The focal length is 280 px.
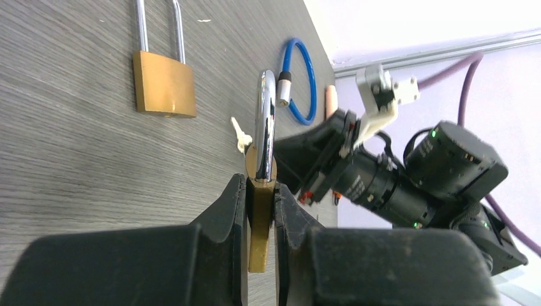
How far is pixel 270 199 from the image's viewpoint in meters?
0.12

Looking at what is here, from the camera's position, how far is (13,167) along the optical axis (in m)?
0.14

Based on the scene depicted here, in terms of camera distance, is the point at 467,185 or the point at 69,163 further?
the point at 467,185

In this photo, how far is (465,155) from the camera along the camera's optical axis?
232 mm

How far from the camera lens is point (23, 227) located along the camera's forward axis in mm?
139

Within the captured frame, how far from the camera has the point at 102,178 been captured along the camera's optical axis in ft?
0.59

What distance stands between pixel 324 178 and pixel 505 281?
0.21 m

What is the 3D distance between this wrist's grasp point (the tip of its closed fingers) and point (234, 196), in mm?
38

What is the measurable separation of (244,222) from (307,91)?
575 millimetres

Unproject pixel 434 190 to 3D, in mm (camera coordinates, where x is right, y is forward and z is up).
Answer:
(155, 259, -35)

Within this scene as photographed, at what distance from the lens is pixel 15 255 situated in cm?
13.5

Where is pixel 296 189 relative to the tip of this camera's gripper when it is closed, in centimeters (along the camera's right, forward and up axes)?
(3.3, 16.4, -2.2)

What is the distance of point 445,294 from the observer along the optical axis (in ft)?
0.10

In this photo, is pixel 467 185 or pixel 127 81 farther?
pixel 467 185

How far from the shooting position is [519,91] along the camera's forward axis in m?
0.76

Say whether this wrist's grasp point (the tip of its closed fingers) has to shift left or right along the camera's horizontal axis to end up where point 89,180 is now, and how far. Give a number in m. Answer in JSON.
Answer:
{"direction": "left", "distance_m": 0.110}

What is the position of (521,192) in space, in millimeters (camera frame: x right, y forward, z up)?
(647, 703, -99)

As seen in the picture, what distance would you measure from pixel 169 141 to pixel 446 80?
35.84 inches

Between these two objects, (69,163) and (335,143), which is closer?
(69,163)

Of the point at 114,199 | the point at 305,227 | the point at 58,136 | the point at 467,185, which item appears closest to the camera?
the point at 305,227

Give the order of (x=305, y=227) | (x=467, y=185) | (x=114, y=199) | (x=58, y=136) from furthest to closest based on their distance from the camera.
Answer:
(x=467, y=185)
(x=114, y=199)
(x=58, y=136)
(x=305, y=227)

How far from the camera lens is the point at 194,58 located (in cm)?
27.3

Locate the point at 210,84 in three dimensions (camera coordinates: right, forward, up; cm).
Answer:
(-6.5, 29.5, 7.4)

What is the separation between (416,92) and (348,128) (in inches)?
2.70

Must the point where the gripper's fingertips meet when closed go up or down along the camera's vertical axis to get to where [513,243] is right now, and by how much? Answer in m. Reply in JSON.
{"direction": "down", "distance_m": 0.073}

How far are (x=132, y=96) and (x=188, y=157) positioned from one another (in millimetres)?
74

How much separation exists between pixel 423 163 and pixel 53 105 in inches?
11.33
